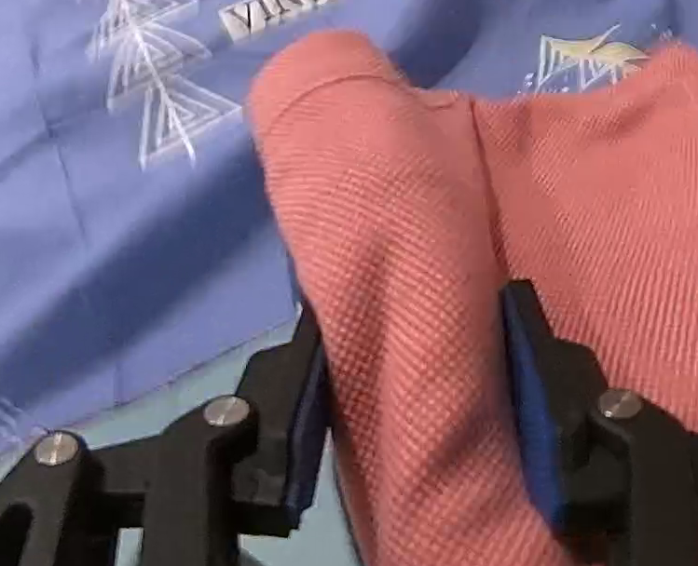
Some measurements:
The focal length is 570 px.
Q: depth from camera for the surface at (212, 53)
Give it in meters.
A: ~0.423 meters
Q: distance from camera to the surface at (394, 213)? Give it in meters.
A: ~0.102 meters
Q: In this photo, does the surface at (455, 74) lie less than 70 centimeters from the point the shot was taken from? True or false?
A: true
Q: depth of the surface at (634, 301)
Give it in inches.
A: ~4.2 inches
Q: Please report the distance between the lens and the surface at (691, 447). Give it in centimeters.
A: ~6.9 centimeters
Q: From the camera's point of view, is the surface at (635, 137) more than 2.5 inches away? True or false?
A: true
